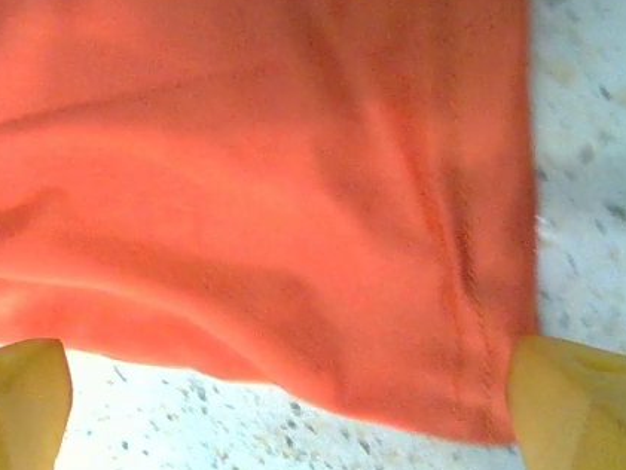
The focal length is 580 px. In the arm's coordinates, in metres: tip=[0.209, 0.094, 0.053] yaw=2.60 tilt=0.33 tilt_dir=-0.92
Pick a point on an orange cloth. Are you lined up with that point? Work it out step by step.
Orange cloth: at (165, 92)
Where the gripper would land: (345, 240)
Offset right in the picture ~ -0.042 m
Offset up in the picture ~ 0.032 m
Picture right, in the arm's axes = (cos(yaw), sin(yaw)) = (cos(2.60), sin(2.60)) = (-0.857, 0.516)
Picture up, in the arm's axes = (-sin(yaw), cos(yaw)) = (-0.516, -0.857)
Move = offset right * picture right + offset up * picture up = -0.042 * (-0.857, 0.516) + 0.032 * (-0.516, -0.857) = (0.019, -0.049) m
New position = tip + move = (0.209, 0.094) + (0.019, -0.049) = (0.228, 0.045) m
Length of the move = sqrt(0.019**2 + (-0.049)**2) = 0.053 m
Lined up (within 0.02 m)? 0.053 >= 0.02, so no
